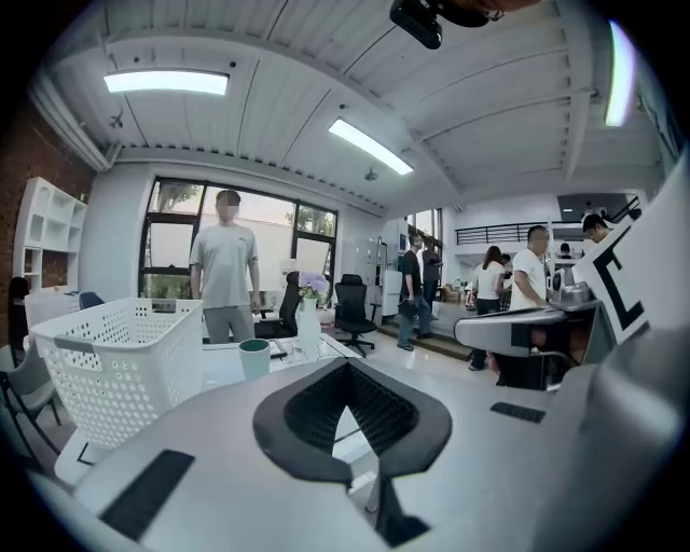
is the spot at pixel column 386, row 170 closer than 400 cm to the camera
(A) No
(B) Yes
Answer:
B
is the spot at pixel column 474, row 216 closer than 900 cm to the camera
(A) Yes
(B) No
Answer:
A
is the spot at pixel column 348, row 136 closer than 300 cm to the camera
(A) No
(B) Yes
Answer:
B
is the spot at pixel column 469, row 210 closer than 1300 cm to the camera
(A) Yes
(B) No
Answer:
A
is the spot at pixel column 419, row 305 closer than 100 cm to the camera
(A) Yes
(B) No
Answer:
B
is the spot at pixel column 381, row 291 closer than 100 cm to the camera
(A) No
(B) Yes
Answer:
A
